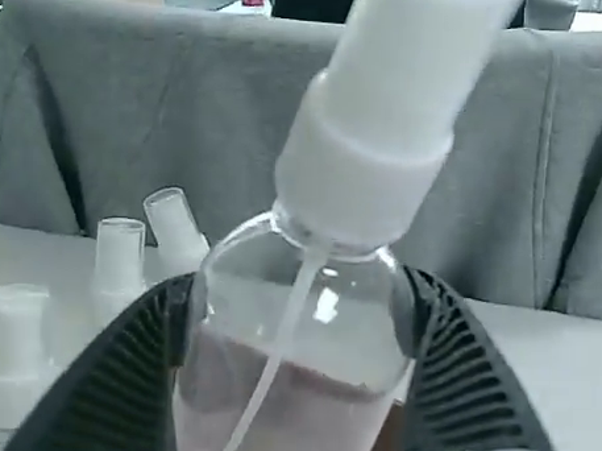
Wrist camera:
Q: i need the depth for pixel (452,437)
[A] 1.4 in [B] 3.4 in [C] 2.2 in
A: B
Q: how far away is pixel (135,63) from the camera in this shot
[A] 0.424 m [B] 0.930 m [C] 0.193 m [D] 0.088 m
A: A
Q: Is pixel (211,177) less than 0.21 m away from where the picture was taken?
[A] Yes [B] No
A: B
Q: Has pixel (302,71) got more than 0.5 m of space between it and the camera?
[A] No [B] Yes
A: A
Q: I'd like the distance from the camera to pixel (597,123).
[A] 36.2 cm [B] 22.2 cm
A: A
